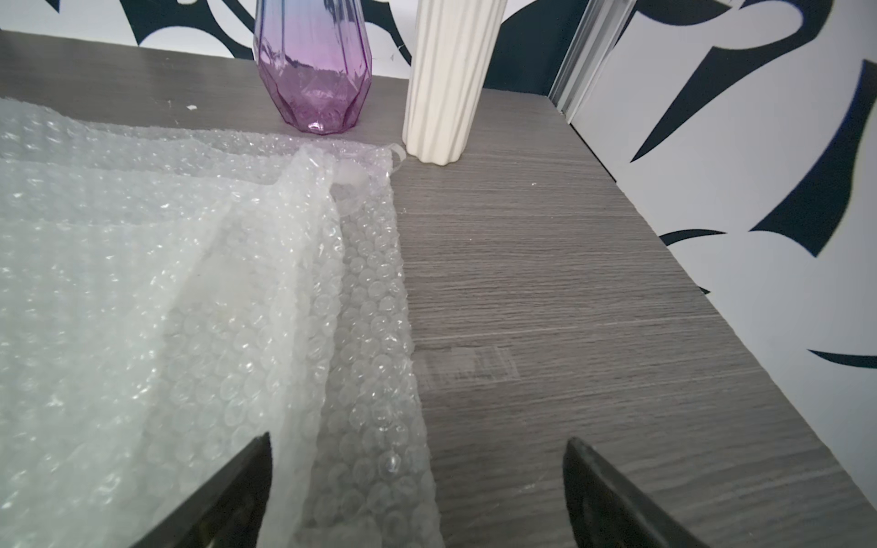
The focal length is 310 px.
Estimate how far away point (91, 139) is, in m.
0.201
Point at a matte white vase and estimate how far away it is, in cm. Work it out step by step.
Position in the image: (446, 80)
Endpoints: (411, 75), (483, 84)
Size in the image = sqrt((483 - 411)**2 + (84 - 75)**2) = 73 px
Physical size ~ 5.5 cm
Distance from the camera = focal length * physical size / size in the image = 310 * 5.5 / 73 = 23.4 cm
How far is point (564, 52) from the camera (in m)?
0.430
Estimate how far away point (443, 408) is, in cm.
14.8
